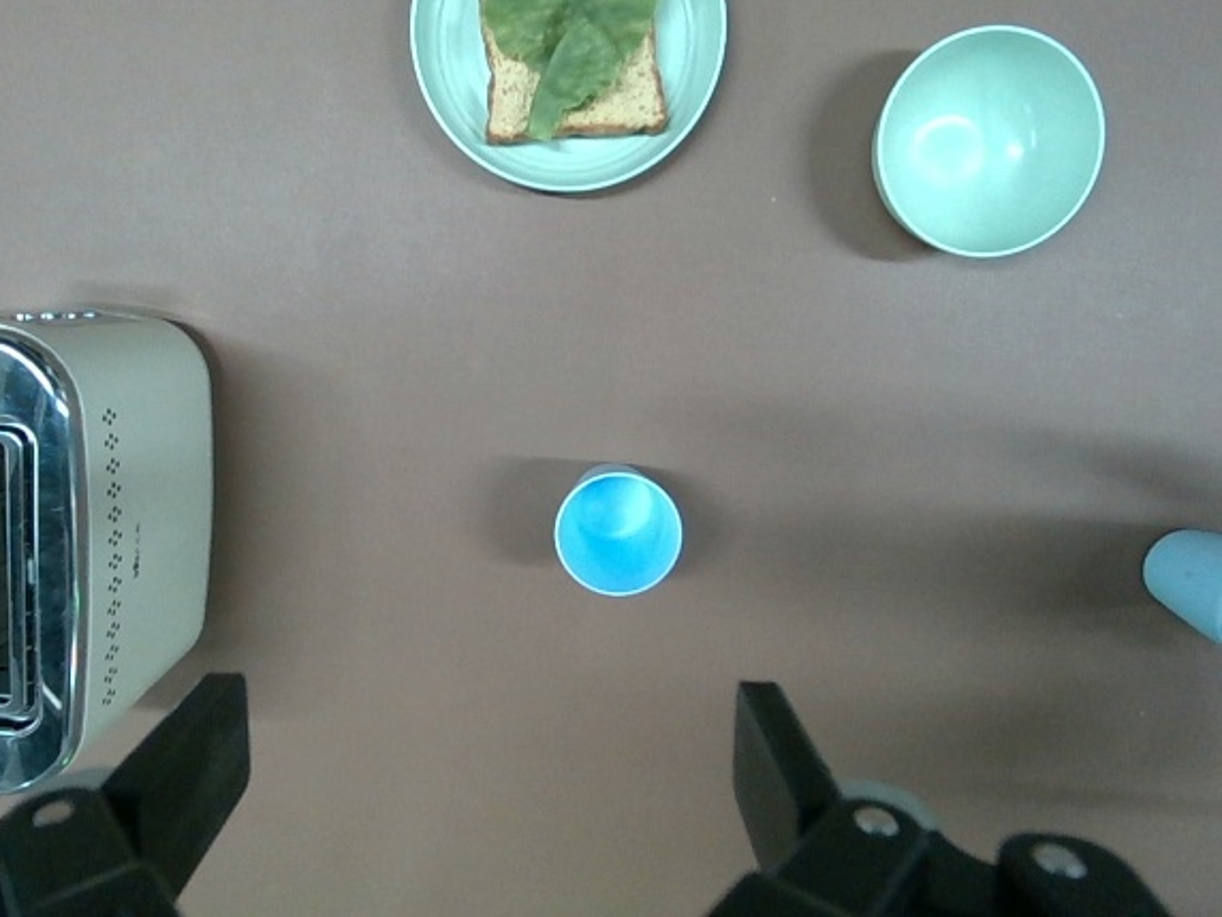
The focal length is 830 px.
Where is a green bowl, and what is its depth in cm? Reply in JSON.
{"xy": [992, 125], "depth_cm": 53.1}
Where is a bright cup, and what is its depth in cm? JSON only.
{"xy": [616, 531], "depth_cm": 57.8}
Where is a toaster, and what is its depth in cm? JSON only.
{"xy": [48, 434], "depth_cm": 40.5}
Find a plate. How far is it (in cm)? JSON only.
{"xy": [445, 7], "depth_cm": 53.2}
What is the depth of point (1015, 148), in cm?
53.0
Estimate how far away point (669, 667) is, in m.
0.601
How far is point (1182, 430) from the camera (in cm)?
56.8
